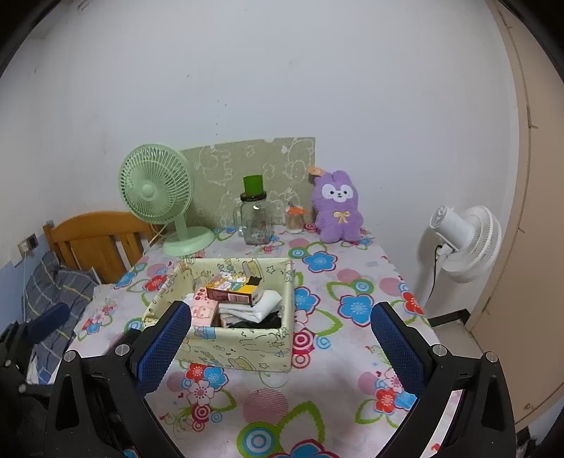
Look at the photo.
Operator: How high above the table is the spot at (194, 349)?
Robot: 0.05 m.
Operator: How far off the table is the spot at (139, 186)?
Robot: 0.22 m.
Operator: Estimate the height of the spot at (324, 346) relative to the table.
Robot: 0.00 m.
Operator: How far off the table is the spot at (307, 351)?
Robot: 0.00 m.
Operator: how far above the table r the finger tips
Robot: 0.19 m.
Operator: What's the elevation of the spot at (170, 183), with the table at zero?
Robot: 0.21 m.
